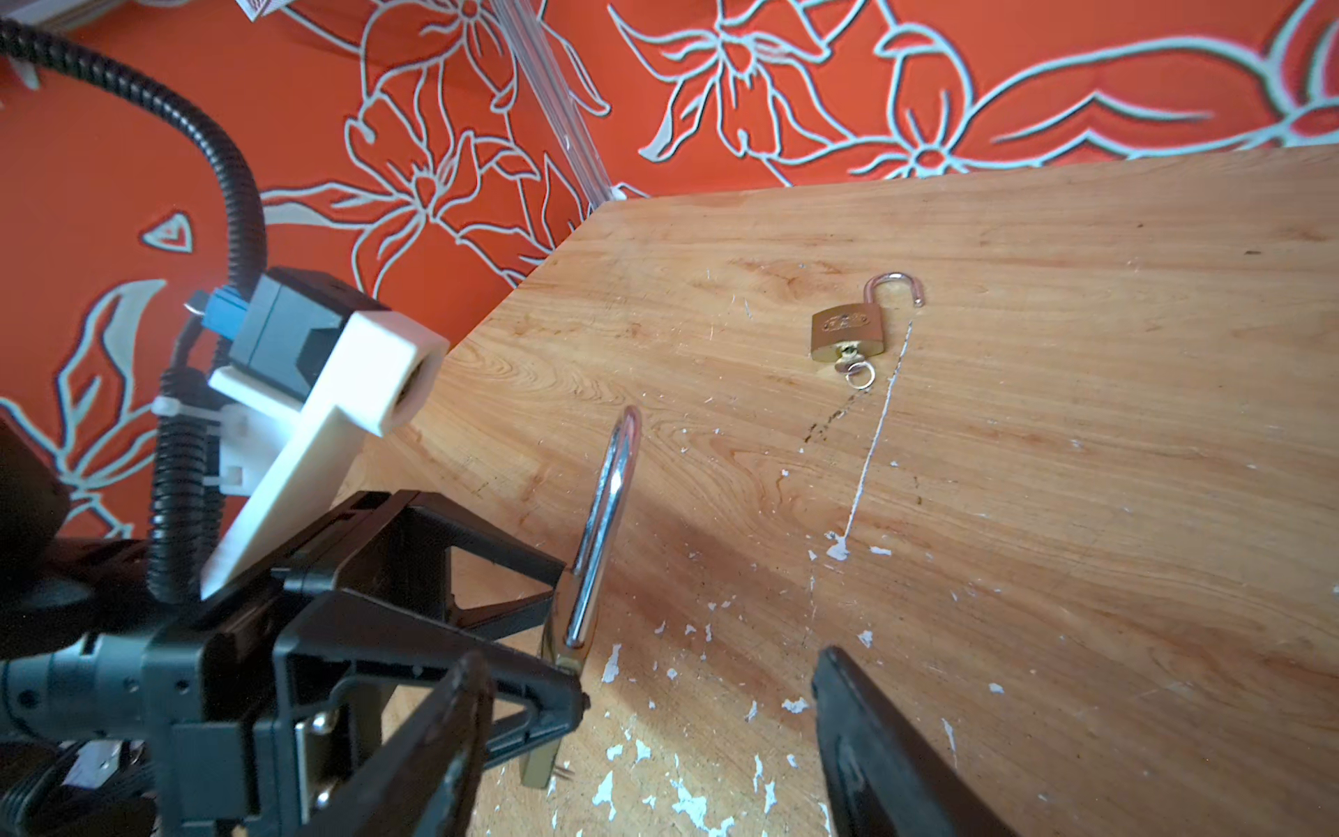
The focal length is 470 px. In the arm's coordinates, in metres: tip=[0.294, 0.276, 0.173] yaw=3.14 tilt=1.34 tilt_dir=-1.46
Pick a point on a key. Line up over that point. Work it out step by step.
Key: at (849, 367)
Where the gripper would land: (813, 820)
Gap right in the picture ≈ 0.087 m
Gap up in the picture ≈ 0.221 m
Picture right, in the arm's axes = (cos(yaw), sin(yaw)) = (cos(3.14), sin(3.14)) = (-1.000, 0.002)
Picture up, in the arm's axes = (-sin(yaw), cos(yaw)) = (-0.002, -1.000)
Move = gap right × picture right + gap up × picture up = 0.087 × (-1.000, 0.002) + 0.221 × (-0.002, -1.000) = (-0.087, -0.221) m
Target = tip + move = (0.294, 0.276) + (-0.087, -0.221) = (0.207, 0.055) m
Distance to move = √((-0.087)² + (-0.221)²) = 0.238 m
Lined up before the move (within 0.02 m)? 0.238 ≥ 0.02, so no
